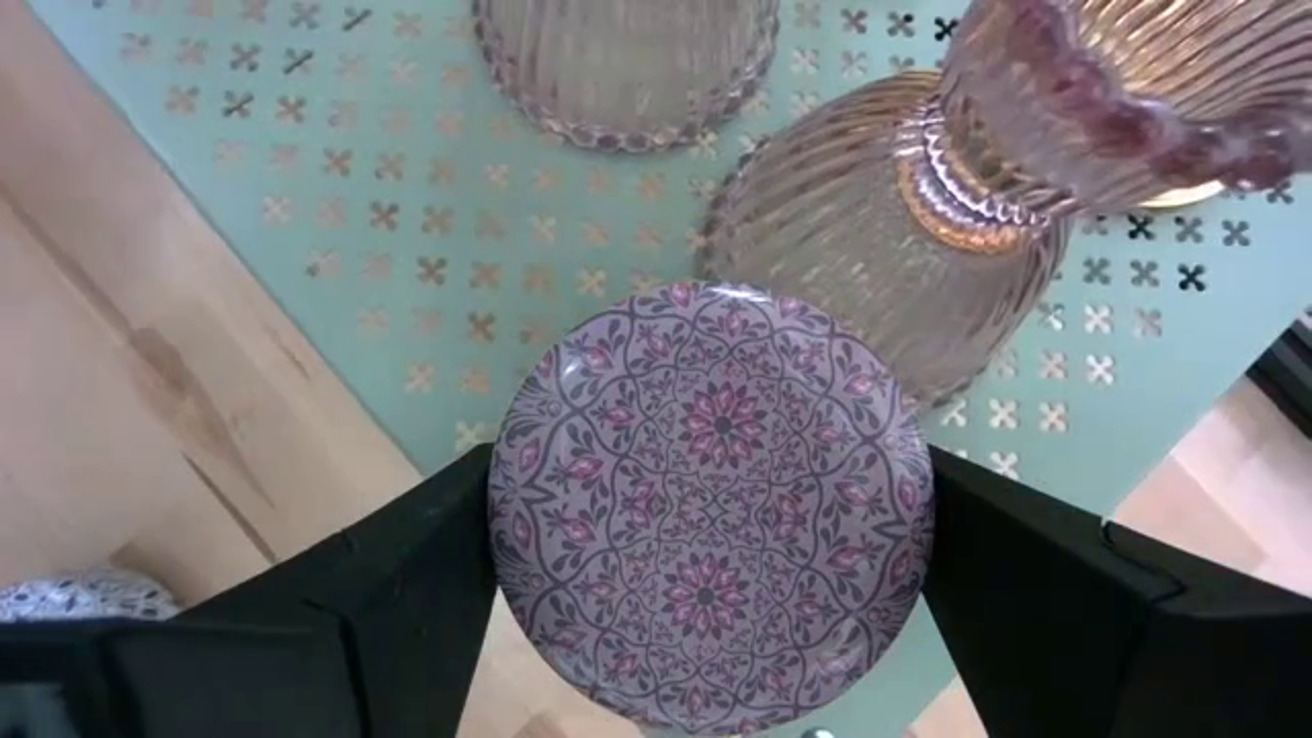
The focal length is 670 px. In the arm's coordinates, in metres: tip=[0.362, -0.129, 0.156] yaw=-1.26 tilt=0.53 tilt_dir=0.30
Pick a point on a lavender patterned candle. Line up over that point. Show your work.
Lavender patterned candle: pixel (712, 495)
Spot straight below the gripper: (716, 479)
Error right in the picture: about -0.003 m
Error up in the picture: about -0.002 m
Picture right, in the arm's axes = (cos(yaw), sin(yaw)) = (cos(-1.26), sin(-1.26)) = (0.306, -0.952)
Picture up, in the arm's axes = (-sin(yaw), cos(yaw)) = (0.952, 0.306)
Move = error right * picture right + error up * picture up = -0.003 * (0.306, -0.952) + (-0.002) * (0.952, 0.306) = (-0.003, 0.002) m
Target = tip + move = (0.362, -0.129) + (-0.003, 0.002) = (0.359, -0.127) m
Length of the move = sqrt((-0.003)^2 + 0.002^2) = 0.004 m
Lined up to begin with (within 0.02 m)? 0.004 < 0.02, so yes
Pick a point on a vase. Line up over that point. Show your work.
Vase: pixel (626, 72)
Spot straight below the gripper: (716, 479)
Error right in the picture: about -0.016 m
Error up in the picture: about 0.082 m
Picture right, in the arm's axes = (cos(yaw), sin(yaw)) = (cos(-1.26), sin(-1.26)) = (0.306, -0.952)
Picture up, in the arm's axes = (-sin(yaw), cos(yaw)) = (0.952, 0.306)
Move = error right * picture right + error up * picture up = -0.016 * (0.306, -0.952) + 0.082 * (0.952, 0.306) = (0.073, 0.040) m
Target = tip + move = (0.362, -0.129) + (0.073, 0.040) = (0.435, -0.089) m
Length of the move = sqrt(0.073^2 + 0.040^2) = 0.083 m
Lined up to begin with (within 0.02 m)? 0.083 >= 0.02, so no
